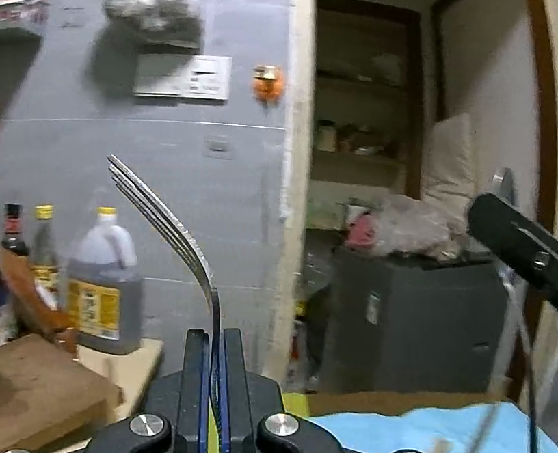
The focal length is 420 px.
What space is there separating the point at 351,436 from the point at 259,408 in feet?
1.459

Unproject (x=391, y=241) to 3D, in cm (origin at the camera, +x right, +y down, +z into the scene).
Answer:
(37.1, 4.8, 134.7)

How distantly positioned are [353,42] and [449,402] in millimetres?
1965

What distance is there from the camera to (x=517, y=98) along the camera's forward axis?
128.6 centimetres

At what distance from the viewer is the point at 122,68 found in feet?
2.366

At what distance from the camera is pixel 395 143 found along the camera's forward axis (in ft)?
6.973

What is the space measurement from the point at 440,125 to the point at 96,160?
1.549 m

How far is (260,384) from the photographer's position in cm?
9.5

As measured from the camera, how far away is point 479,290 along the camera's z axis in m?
1.260

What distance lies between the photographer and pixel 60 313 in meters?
0.613

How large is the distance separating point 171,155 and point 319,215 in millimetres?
1388

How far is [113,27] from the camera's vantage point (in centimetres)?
71.2

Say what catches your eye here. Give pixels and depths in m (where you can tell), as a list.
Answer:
- wooden chopping board (42,387): 0.426 m
- thin spoon handle (533,421)
- steel fork (167,230)
- open doorway (410,113): 2.040 m

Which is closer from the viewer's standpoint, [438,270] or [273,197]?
[273,197]

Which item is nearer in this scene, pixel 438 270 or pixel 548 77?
pixel 548 77

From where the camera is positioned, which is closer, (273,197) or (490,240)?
(490,240)

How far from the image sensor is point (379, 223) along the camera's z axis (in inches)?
54.19

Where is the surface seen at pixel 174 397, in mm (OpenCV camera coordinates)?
(-23, 39, 88)
